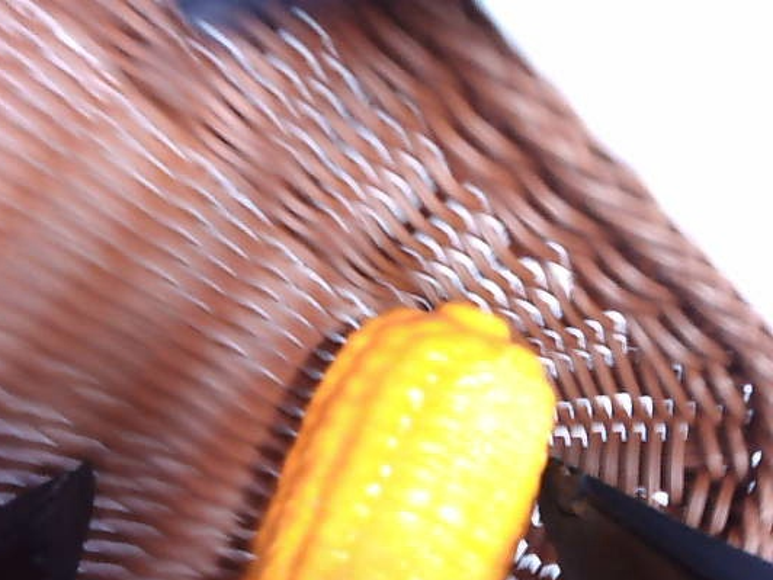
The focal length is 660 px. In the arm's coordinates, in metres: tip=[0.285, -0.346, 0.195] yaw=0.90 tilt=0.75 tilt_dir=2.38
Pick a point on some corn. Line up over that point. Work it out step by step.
Corn: at (403, 502)
Going straight down, the gripper lands at: (318, 483)
Error right in the picture ≈ 0.008 m
Error up in the picture ≈ -0.012 m
Picture right, in the arm's axes = (cos(yaw), sin(yaw)) = (cos(0.90), sin(0.90)) = (0.622, 0.783)
Picture up, in the arm's axes = (-sin(yaw), cos(yaw)) = (-0.783, 0.622)
Move = error right × picture right + error up × picture up = 0.008 × (0.622, 0.783) + (-0.012) × (-0.783, 0.622) = (0.014, -0.001) m
Goal = tip + move = (0.285, -0.346) + (0.014, -0.001) = (0.299, -0.347) m
Length of the move = √(0.014² + (-0.001)²) = 0.014 m
Already lined up (within 0.02 m)? 0.014 < 0.02, so yes
